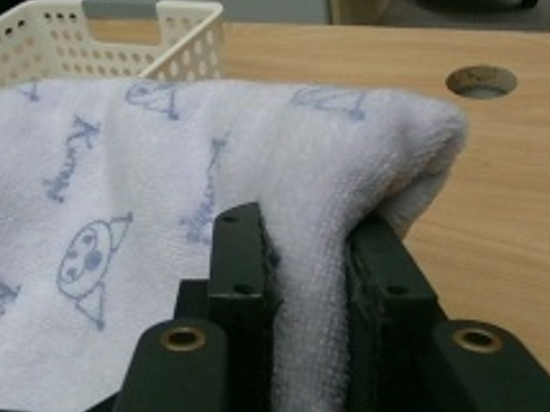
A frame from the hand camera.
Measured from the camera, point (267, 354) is 0.081 m away.
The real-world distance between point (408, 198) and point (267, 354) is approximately 0.048 m.
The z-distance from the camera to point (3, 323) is 0.112 m.
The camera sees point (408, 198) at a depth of 0.112 m.
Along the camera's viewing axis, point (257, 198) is 0.107 m out.
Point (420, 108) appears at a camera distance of 0.102 m.
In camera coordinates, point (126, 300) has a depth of 0.104 m.
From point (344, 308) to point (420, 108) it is 0.039 m.
